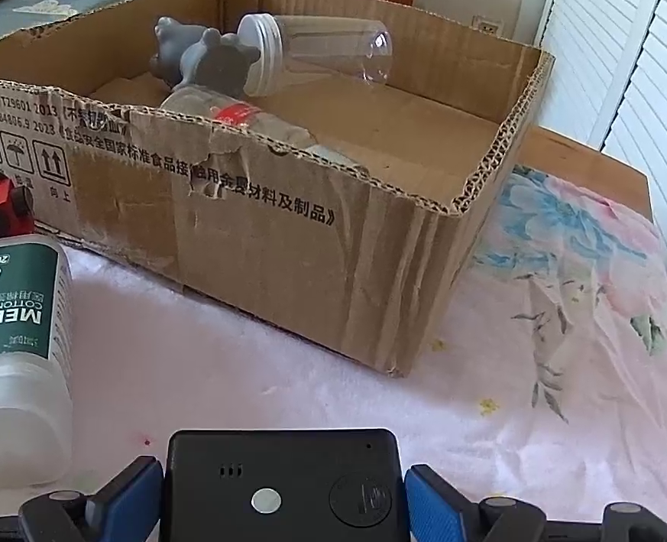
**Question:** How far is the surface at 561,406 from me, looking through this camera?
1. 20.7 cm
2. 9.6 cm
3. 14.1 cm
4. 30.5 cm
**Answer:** 1

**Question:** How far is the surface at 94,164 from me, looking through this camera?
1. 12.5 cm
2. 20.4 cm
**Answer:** 2

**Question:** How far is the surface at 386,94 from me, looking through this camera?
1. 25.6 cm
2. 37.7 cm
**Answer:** 2

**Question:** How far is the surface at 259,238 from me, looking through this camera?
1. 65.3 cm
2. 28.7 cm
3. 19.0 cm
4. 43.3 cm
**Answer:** 3

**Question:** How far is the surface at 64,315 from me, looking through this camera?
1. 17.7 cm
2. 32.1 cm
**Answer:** 1

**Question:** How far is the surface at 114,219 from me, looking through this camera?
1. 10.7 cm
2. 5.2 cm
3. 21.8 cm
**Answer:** 3

